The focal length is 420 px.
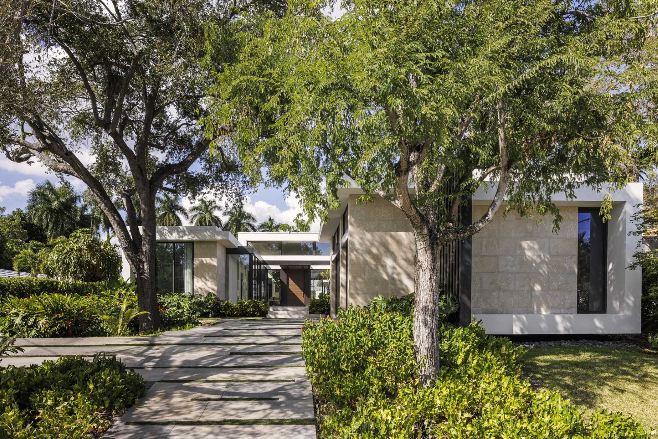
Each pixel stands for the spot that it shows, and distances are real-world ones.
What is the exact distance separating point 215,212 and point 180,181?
102 feet

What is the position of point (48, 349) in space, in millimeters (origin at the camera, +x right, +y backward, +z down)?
(-5427, -8078, 2506)

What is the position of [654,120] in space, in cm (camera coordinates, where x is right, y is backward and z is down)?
(417, -534, -126)

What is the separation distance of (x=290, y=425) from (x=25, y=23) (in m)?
8.80

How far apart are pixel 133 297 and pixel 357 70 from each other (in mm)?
9230

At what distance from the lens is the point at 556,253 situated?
9.52 m

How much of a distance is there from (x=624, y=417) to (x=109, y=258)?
13876 mm

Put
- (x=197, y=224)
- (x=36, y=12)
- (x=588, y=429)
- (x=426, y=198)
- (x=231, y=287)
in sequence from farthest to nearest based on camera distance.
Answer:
(x=197, y=224)
(x=231, y=287)
(x=36, y=12)
(x=426, y=198)
(x=588, y=429)

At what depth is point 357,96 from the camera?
185 inches

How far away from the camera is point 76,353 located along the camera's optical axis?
7859mm

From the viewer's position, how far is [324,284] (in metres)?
28.1

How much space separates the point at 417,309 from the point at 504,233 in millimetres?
4664

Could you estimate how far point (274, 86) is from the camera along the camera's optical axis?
20.0 feet

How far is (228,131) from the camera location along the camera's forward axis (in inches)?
294

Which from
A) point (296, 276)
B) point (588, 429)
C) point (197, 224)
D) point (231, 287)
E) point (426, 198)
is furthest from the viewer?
point (197, 224)

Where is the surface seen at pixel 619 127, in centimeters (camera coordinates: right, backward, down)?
(333, -480, -105)

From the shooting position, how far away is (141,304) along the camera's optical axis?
10.5 meters

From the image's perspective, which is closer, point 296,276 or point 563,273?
point 563,273

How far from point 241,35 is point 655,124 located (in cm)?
591

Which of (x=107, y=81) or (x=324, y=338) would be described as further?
(x=107, y=81)

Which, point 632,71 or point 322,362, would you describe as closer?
point 632,71

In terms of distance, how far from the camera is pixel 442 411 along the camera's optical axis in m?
4.73

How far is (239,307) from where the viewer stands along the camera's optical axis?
1934 centimetres
